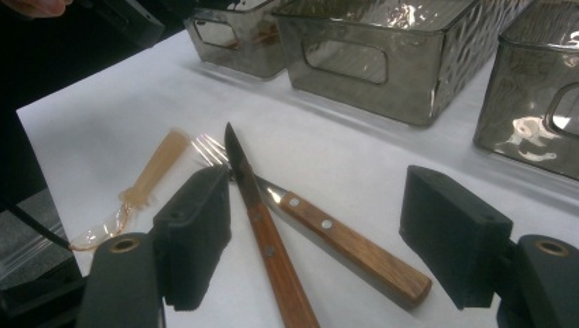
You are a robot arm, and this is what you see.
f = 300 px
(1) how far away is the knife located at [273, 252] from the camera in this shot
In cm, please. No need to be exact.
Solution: about 17 centimetres
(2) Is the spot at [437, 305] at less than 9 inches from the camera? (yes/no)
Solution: yes
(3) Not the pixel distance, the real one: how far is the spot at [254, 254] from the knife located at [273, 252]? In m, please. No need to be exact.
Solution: about 0.02 metres
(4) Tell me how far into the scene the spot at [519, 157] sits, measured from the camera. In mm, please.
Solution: about 186 millimetres
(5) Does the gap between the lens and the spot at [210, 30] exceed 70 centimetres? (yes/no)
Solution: no
